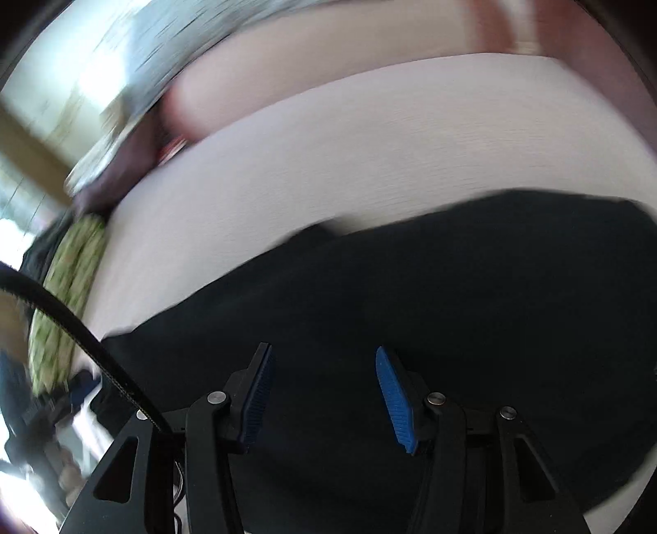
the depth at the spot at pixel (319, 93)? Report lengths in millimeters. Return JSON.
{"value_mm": 296}
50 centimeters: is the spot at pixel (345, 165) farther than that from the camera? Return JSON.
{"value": false}
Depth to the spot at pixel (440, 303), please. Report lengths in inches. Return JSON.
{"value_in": 4.4}
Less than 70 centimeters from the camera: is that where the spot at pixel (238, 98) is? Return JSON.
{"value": true}
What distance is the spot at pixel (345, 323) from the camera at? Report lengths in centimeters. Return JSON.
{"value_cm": 12.6}
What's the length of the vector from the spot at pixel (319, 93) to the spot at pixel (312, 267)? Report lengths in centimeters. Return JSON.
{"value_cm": 30.9}
